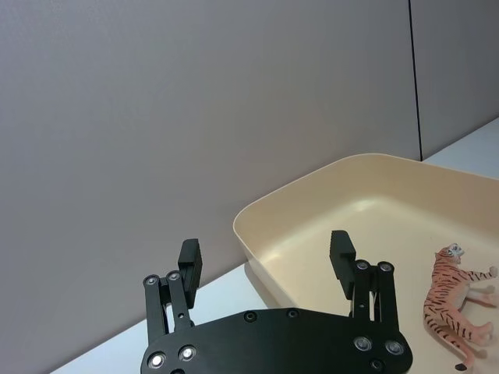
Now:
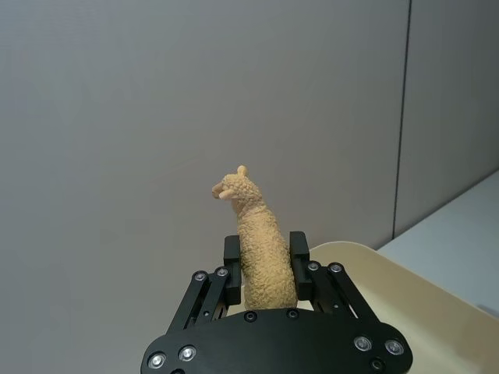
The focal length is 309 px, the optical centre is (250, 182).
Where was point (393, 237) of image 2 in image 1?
[422, 159]
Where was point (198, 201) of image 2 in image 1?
[212, 108]
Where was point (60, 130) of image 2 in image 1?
[96, 43]
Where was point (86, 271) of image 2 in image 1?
[129, 163]
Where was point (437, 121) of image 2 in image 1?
[450, 35]
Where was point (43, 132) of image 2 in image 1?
[84, 45]
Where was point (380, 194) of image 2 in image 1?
[396, 113]
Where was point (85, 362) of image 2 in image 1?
[137, 244]
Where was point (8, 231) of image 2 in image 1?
[69, 124]
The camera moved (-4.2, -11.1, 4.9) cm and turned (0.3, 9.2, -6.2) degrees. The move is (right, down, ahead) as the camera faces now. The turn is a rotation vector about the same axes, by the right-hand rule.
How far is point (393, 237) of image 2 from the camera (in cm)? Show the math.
In image 1: (422, 159)
Lens distortion: small
With the camera's turn undone = (422, 159) rotated by (-0.3, -9.2, 6.2) degrees = (363, 177)
Parallax in y = 177 − 237 = -60 px
Pixels from centre = 177 − 182 = -5 px
Depth = (focal length × move down − pixels from centre × move ahead) / parallax = (309 × (-11.1) − (-5) × 4.9) / (-60) = (-3429.9 − (-24.5)) / (-60) = -3405.4 / (-60) = 56.8 cm
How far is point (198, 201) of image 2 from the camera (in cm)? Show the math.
In image 1: (212, 108)
Lens distortion: small
With the camera's turn undone = (212, 108) rotated by (-0.3, -9.2, 6.2) degrees = (169, 101)
Parallax in y = 101 − 201 = -100 px
Pixels from centre = 101 − 182 = -81 px
Depth = (focal length × move down − pixels from centre × move ahead) / parallax = (309 × (-11.1) − (-81) × 4.9) / (-100) = (-3429.9 − (-396.9)) / (-100) = -3033 / (-100) = 30.3 cm
